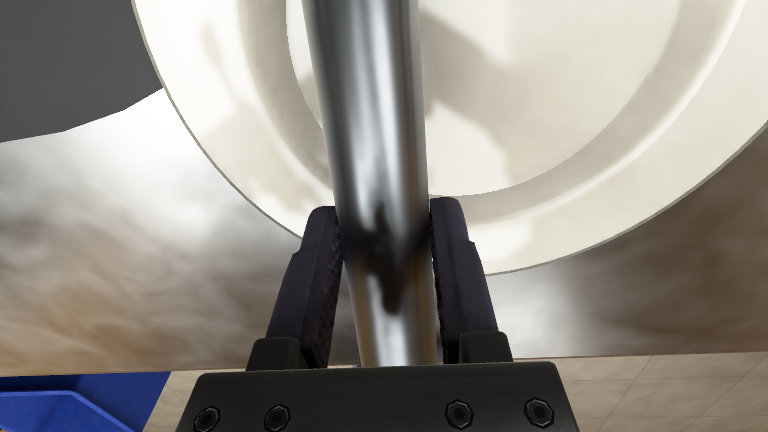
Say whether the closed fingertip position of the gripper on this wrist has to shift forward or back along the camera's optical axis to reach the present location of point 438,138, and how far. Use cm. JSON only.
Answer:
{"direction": "forward", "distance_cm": 3.5}

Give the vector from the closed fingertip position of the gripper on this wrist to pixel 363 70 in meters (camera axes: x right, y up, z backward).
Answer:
(-0.006, 0.038, 0.040)

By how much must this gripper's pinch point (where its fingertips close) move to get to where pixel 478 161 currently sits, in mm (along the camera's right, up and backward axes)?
(45, 28, -43)

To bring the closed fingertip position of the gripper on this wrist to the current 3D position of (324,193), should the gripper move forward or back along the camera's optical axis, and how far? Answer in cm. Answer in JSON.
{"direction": "forward", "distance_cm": 4.3}

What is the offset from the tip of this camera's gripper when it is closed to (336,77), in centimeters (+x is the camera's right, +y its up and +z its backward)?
(-1.3, 3.7, 3.7)

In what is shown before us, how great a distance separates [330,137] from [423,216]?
38mm

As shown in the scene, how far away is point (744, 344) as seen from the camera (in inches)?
10.99

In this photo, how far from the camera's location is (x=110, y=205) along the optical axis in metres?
0.203

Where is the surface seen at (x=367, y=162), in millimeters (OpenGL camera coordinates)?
(-5, 15, -100)

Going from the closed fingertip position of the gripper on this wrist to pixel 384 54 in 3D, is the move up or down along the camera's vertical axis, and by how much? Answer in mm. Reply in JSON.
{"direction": "up", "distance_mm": 42}

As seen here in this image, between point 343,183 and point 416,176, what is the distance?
0.022 metres

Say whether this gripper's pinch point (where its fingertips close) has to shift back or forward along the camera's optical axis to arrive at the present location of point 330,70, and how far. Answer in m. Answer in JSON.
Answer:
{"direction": "back", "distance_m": 0.037}

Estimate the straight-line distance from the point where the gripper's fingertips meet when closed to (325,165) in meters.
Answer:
0.053

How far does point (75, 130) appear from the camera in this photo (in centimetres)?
17.3

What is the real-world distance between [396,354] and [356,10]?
0.355 feet

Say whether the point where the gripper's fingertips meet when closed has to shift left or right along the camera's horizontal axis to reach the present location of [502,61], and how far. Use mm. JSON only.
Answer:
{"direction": "right", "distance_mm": 47}

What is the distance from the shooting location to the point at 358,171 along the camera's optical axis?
0.102 m

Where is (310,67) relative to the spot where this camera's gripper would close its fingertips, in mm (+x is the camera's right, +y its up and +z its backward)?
(-31, 62, -16)

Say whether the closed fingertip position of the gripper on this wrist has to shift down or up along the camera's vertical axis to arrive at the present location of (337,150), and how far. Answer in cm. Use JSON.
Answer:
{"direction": "up", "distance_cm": 2.0}

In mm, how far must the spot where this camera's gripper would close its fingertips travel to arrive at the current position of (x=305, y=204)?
61
